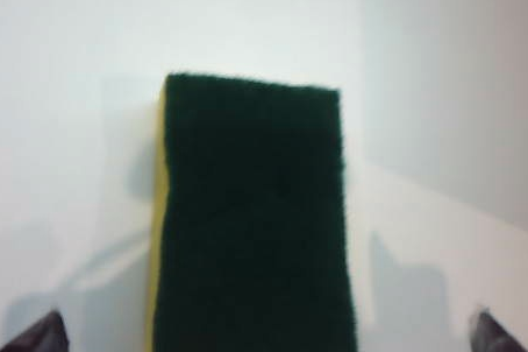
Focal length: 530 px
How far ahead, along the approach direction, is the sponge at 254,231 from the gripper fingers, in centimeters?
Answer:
Around 7.9 centimeters forward.
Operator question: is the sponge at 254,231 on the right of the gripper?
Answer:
No
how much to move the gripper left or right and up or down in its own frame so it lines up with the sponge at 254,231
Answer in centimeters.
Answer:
Go 1.4 centimeters left and 4.5 centimeters down.
